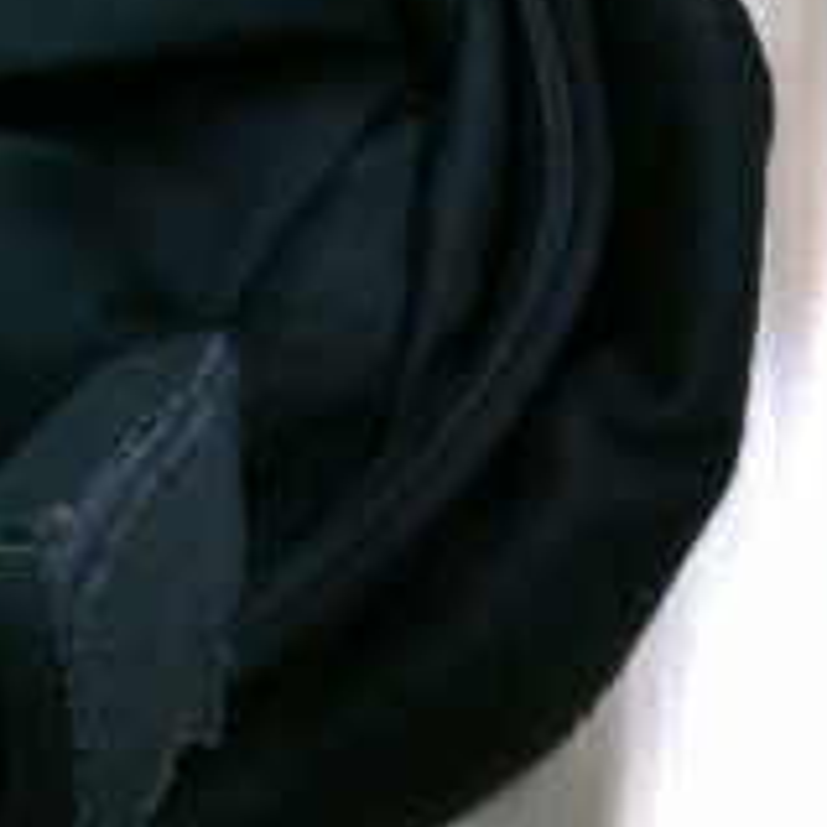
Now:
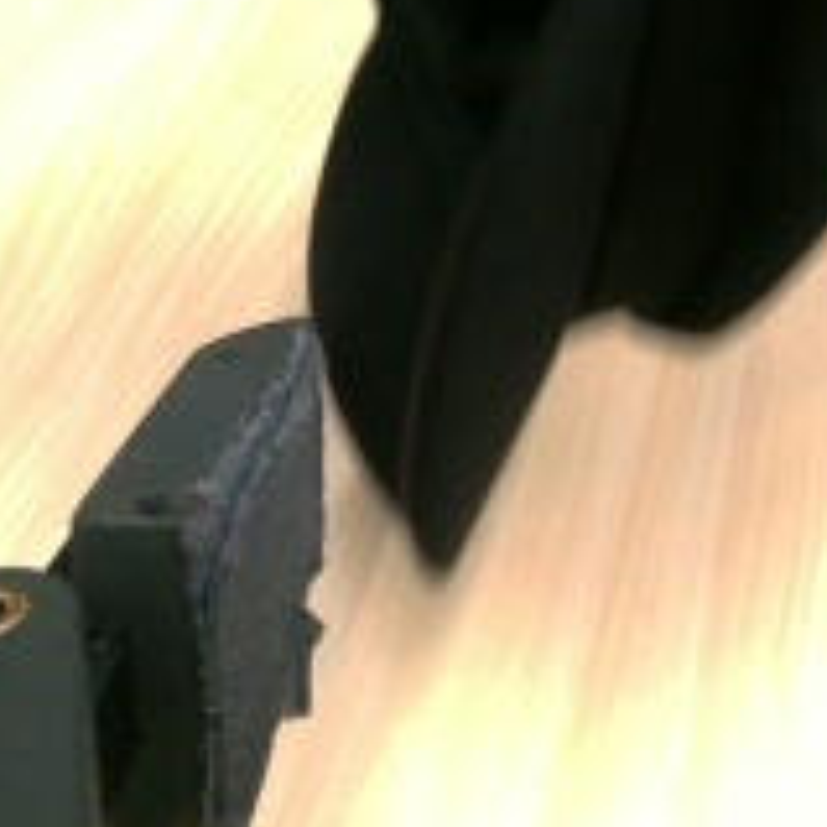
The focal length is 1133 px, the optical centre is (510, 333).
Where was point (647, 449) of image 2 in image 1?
hidden
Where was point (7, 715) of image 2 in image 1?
on the gripper
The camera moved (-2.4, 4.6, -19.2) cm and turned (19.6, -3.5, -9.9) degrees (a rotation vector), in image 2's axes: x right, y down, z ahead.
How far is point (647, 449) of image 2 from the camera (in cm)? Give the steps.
Match in image 1: hidden, so can't triangulate
Estimated depth ≈ 35.2 cm
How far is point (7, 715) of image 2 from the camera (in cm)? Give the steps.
Match in image 1: it moves with the camera, so can't triangulate
Estimated depth ≈ 5.7 cm
